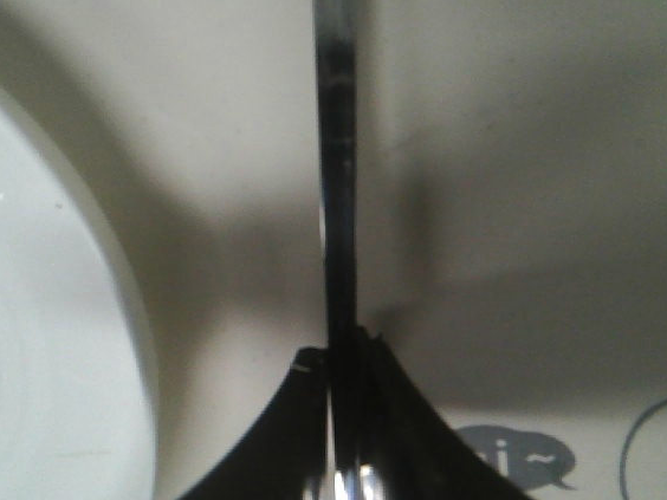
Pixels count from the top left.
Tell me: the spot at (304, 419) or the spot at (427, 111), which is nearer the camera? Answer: The spot at (304, 419)
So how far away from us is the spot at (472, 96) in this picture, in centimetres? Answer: ~11.2 centimeters
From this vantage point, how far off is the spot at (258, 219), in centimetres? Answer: ~12.5 centimeters
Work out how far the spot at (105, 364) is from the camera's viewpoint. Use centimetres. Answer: ~13.4 centimeters
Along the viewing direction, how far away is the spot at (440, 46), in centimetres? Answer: ~11.0 centimeters
